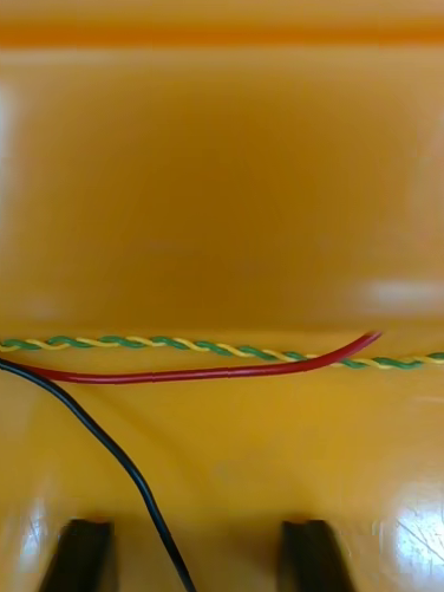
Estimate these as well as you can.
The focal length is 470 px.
the spot at (164, 436) distance from viewpoint (cm):
9.7
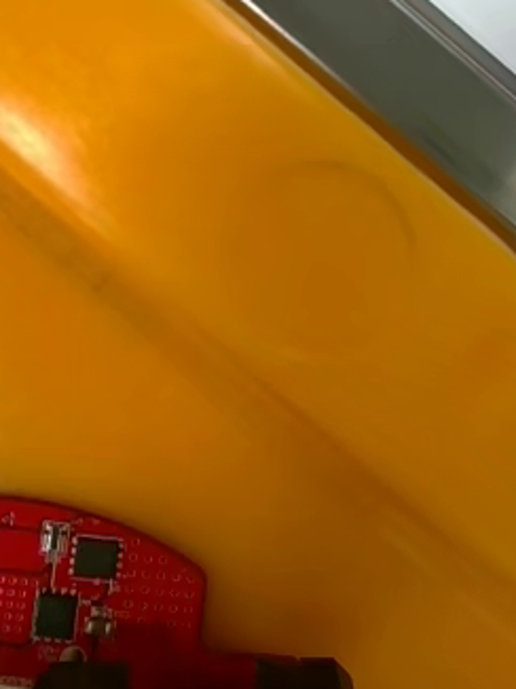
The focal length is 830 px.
the spot at (49, 425) distance from viewpoint (cm):
11.2
